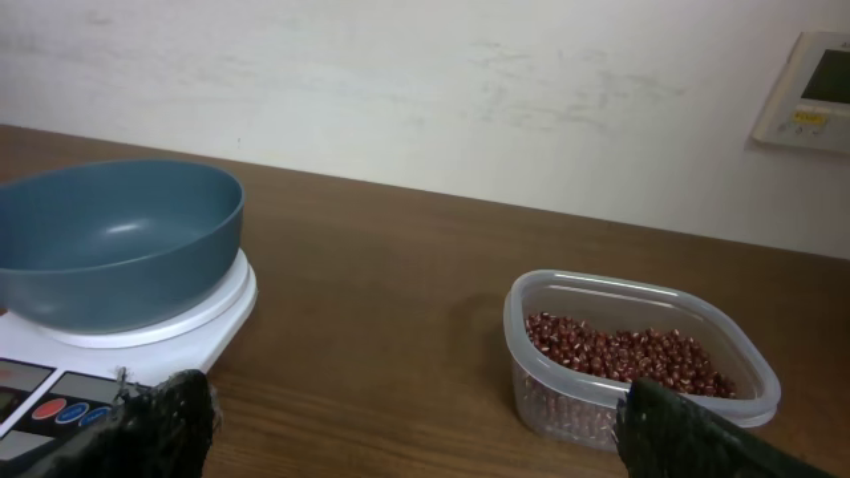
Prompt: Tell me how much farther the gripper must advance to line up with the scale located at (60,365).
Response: about 13.8 centimeters

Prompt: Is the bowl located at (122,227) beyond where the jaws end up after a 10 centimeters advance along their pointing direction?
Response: yes

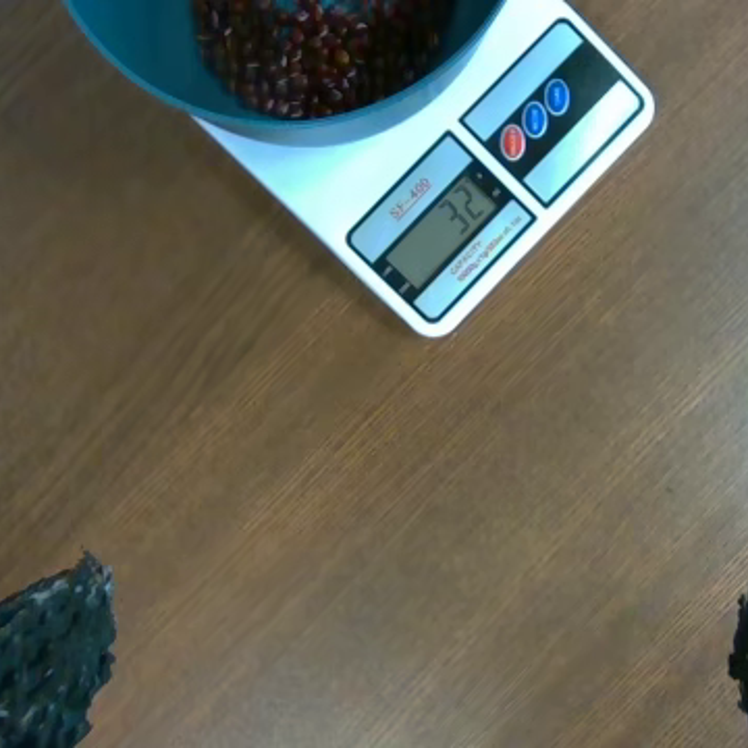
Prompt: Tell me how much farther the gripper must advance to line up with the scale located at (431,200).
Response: about 23.3 centimeters

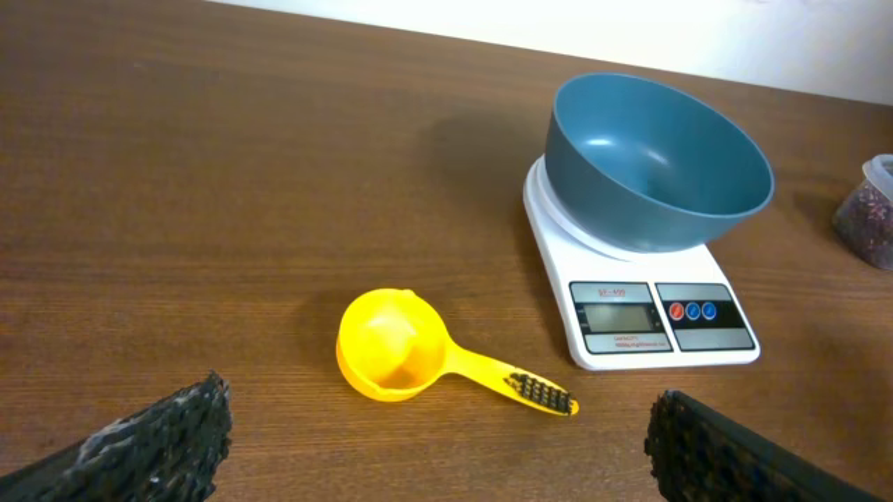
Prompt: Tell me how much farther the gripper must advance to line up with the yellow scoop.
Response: about 15.6 centimeters

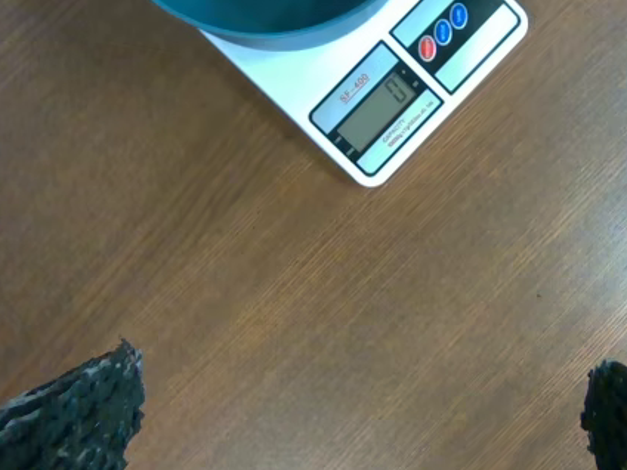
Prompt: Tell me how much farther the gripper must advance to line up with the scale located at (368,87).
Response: about 23.3 centimeters

